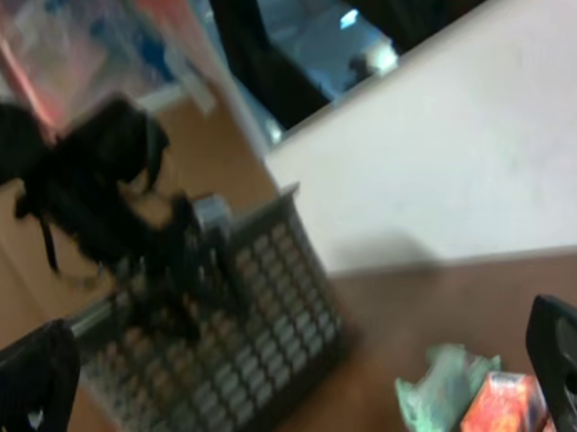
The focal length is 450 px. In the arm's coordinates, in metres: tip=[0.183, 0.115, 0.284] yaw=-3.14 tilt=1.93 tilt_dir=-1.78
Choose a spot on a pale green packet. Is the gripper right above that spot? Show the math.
Pale green packet: at (435, 402)
Where the gripper would land: below the picture
Offset right in the picture ≈ 0.037 m
Offset up in the picture ≈ 0.355 m
Picture right, in the arm's axes = (cos(yaw), sin(yaw)) = (cos(-3.14), sin(-3.14)) = (-1.000, -0.002)
Picture up, in the arm's axes = (-sin(yaw), cos(yaw)) = (0.002, -1.000)
Move = offset right × picture right + offset up × picture up = 0.037 × (-1.000, -0.002) + 0.355 × (0.002, -1.000) = (-0.036, -0.355) m
Goal = tip + move = (0.183, 0.115) + (-0.036, -0.355) = (0.147, -0.240) m
Length of the move = √((-0.036)² + (-0.355)²) = 0.357 m
Lined up (within 0.02 m)? 0.357 ≥ 0.02, so no
